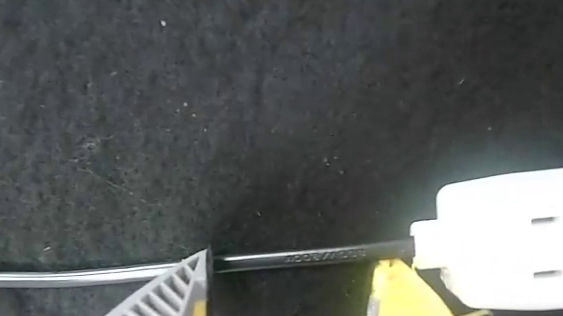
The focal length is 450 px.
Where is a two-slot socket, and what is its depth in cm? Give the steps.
Position in the image: (509, 238)
Endpoints: (499, 175), (499, 309)
Span in the image = 309 - 175 = 134 px
True span ≈ 3.0 cm
Distance = focal length × true span / span in the image = 450 × 3.0 / 134 = 10.1 cm
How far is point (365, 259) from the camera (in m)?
0.12
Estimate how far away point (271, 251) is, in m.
0.12
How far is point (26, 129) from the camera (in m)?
0.12
